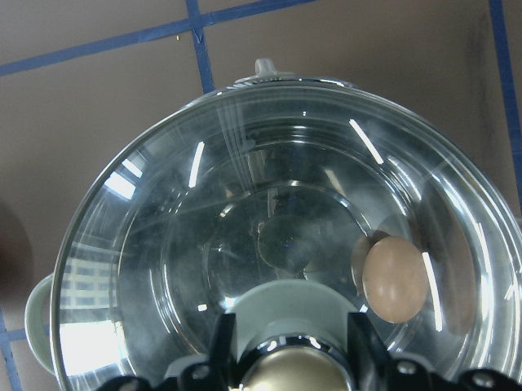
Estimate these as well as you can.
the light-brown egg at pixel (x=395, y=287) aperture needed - 4.2 centimetres.
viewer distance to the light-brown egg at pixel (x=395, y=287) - 24.9 centimetres.
